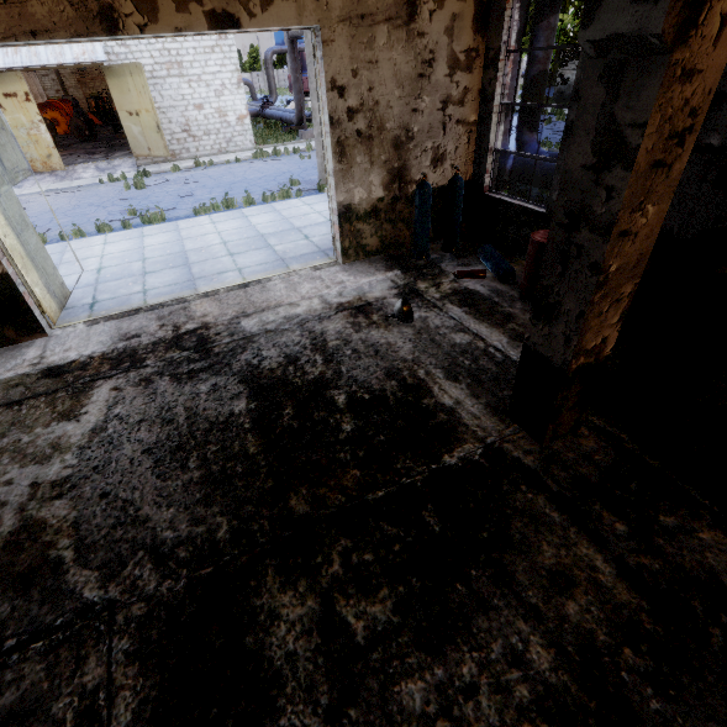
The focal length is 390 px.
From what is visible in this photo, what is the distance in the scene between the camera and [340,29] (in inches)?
248

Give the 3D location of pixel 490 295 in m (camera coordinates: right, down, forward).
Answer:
(2.22, -1.19, 7.01)

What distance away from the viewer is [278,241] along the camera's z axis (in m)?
10.2

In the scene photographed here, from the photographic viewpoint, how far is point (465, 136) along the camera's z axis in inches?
322

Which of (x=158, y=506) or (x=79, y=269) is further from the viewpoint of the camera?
(x=79, y=269)

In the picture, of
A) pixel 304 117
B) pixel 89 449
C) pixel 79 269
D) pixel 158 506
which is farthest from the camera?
pixel 304 117

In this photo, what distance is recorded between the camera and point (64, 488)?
4.13 metres

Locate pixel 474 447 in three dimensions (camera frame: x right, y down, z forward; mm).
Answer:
(1197, 908, 4307)

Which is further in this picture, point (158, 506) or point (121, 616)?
point (158, 506)

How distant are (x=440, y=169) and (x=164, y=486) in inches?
305

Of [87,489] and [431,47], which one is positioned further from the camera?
[431,47]

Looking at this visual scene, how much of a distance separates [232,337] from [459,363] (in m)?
3.59

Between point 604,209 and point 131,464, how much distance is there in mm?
5086

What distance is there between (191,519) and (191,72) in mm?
24224

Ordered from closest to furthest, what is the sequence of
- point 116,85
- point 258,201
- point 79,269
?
point 79,269 < point 258,201 < point 116,85

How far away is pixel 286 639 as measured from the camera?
9.59ft

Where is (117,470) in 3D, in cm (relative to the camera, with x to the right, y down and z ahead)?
(-273, 119, 429)

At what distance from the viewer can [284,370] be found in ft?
18.3

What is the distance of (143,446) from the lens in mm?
4563

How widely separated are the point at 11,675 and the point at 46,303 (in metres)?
6.15

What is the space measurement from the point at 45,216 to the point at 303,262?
445 inches

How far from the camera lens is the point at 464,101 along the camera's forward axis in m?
7.79

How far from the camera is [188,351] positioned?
613cm
